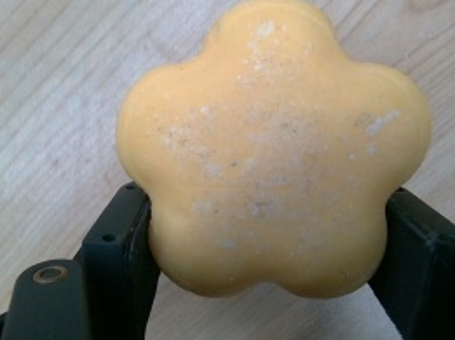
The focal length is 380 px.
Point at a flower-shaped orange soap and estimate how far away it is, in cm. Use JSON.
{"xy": [274, 131], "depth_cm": 6.0}
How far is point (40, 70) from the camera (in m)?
0.121
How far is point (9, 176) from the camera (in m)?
0.127
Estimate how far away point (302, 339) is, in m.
0.130
